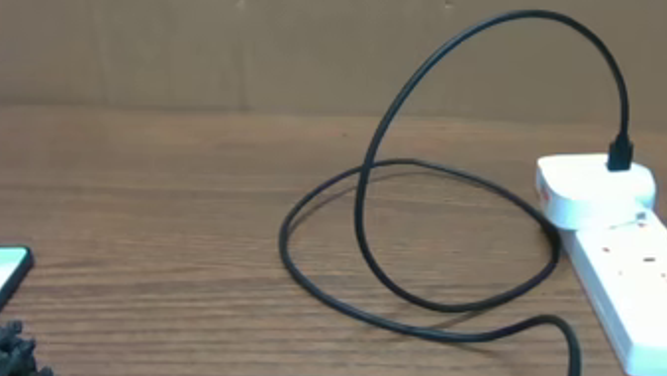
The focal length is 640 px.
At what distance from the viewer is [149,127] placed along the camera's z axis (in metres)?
0.62

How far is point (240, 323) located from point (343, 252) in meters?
0.09

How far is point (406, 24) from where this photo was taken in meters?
0.58

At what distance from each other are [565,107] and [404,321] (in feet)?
1.06

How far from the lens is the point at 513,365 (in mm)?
340

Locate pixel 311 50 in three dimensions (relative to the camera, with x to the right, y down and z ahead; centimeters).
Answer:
(-2.0, -13.1, 60.7)

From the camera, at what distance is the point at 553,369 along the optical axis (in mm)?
335

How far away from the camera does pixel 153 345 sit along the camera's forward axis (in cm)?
36.7

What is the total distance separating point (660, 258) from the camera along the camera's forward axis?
1.210 feet

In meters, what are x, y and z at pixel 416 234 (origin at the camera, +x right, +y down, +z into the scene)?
(0.058, 0.032, 0.447)

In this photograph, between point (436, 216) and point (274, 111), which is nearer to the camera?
point (436, 216)

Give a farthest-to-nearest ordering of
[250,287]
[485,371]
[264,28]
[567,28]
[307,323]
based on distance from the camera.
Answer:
1. [264,28]
2. [567,28]
3. [250,287]
4. [307,323]
5. [485,371]

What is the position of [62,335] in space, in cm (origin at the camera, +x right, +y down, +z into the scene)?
(-15.1, 8.2, 37.7)

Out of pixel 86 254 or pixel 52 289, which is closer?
pixel 52 289

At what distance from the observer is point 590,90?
0.58 m

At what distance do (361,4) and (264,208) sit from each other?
0.22 meters

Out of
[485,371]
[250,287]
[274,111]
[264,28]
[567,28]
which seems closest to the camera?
[485,371]

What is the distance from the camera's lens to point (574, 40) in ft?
1.84

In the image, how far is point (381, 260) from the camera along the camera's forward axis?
0.42 meters

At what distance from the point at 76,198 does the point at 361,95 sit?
0.27 m

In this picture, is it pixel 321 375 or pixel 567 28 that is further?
pixel 567 28

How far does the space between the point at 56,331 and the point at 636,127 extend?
50.6 centimetres

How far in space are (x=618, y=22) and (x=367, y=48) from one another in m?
0.23
